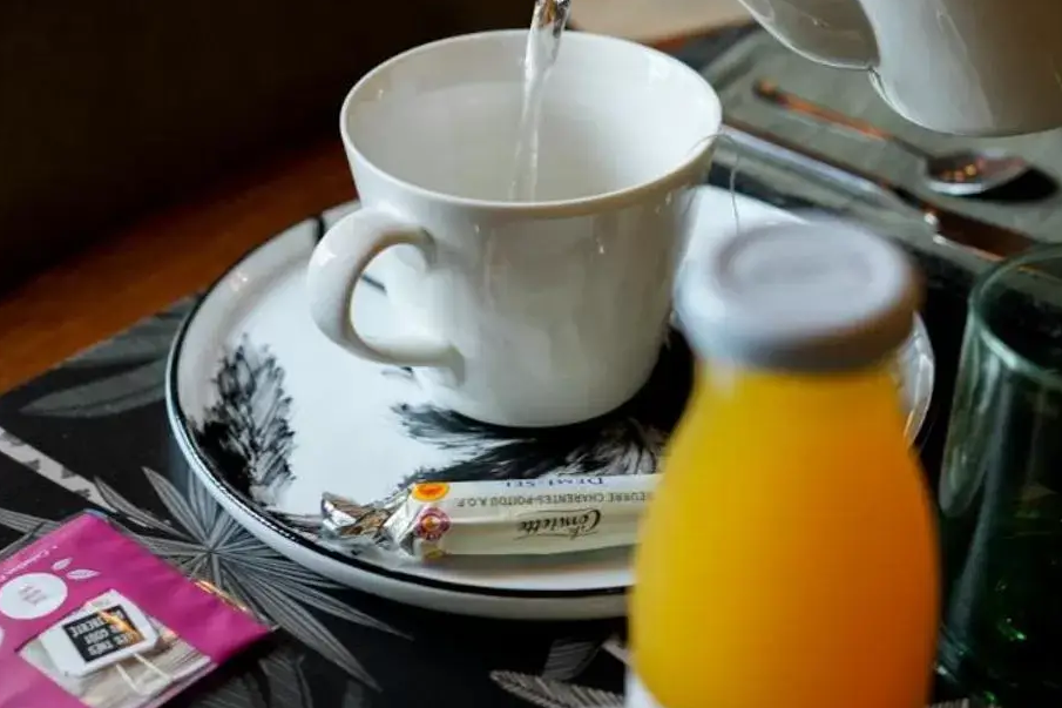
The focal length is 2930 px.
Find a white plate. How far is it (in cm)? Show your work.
Pixel: (396, 431)
Opposite edges: (166, 404), (917, 431)
Size in pixels = sqrt((917 - 166)^2 + (431 - 404)^2) = 751 px
Real size: about 18.5 cm
Depth = focal length * real size / size in pixels = 2930 * 18.5 / 751 = 72.2 cm
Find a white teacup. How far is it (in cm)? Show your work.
Pixel: (501, 254)
Opposite edges: (417, 366), (642, 46)
Size in pixels = sqrt((642 - 417)^2 + (366 - 46)^2) = 391 px
Real size: about 9.5 cm
Depth = focal length * real size / size in pixels = 2930 * 9.5 / 391 = 71.2 cm
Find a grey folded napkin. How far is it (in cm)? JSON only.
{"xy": [1061, 161], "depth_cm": 85.3}
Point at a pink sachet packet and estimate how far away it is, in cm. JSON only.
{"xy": [72, 639], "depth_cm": 66.2}
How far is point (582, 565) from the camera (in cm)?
67.2
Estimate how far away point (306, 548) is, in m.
0.68
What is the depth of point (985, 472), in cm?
65.3
